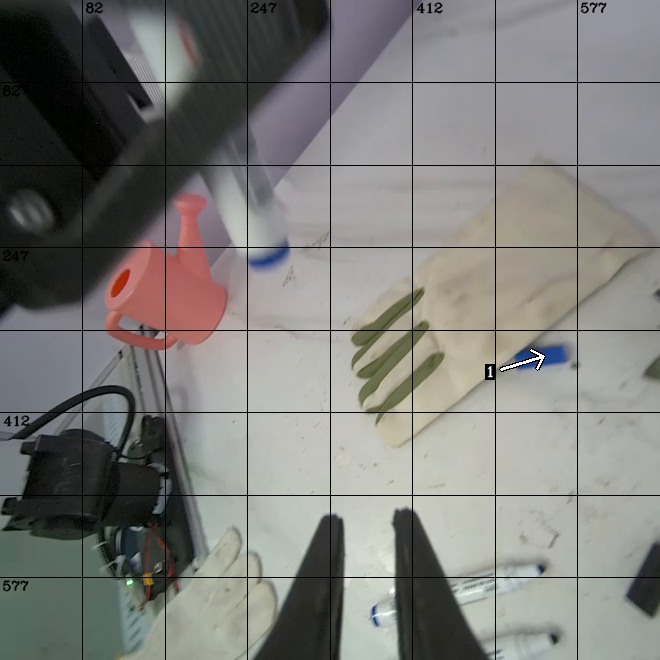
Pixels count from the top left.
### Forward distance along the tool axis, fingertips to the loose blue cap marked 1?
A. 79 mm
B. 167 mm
B.

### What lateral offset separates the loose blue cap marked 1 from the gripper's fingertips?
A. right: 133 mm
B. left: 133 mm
A.

